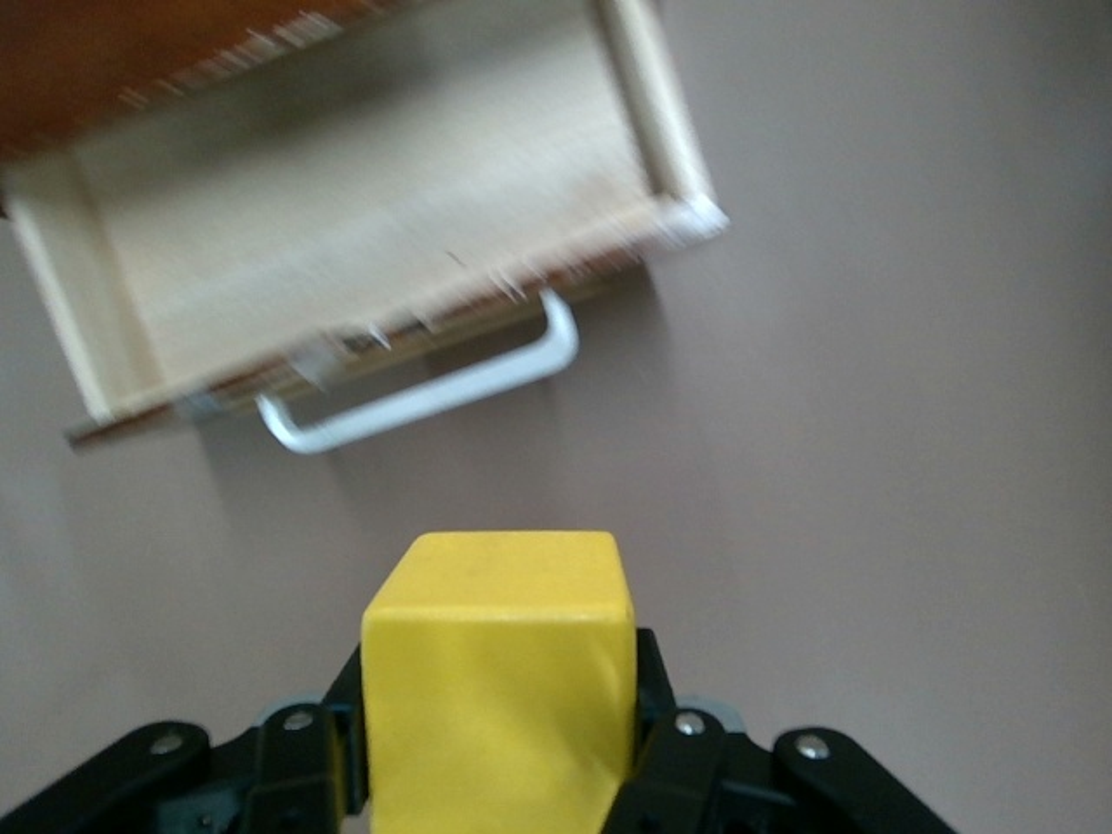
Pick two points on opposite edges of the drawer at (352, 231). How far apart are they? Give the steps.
Physical size ≈ 32.8 cm
Edges: (58, 330), (689, 120)
Size in the image = √((689 − 58)² + (330 − 120)²) = 665 px
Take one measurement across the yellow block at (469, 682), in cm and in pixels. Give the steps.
Physical size ≈ 5.1 cm
Edges: (364, 682), (635, 682)
Size in the image = 635 − 364 = 271 px
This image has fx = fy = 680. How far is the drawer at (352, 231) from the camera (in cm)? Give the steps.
Distance = focal length × physical size / size in the image = 680 × 32.8 / 665 = 33.5 cm
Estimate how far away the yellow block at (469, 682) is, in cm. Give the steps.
Distance = focal length × physical size / size in the image = 680 × 5.1 / 271 = 12.8 cm
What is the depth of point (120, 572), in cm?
51.6
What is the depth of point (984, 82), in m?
0.45
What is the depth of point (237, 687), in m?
0.52
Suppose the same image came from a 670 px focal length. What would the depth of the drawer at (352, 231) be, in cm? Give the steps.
Distance = focal length × physical size / size in the image = 670 × 32.8 / 665 = 33.0 cm
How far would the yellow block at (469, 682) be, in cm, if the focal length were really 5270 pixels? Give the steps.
Distance = focal length × physical size / size in the image = 5270 × 5.1 / 271 = 99.2 cm
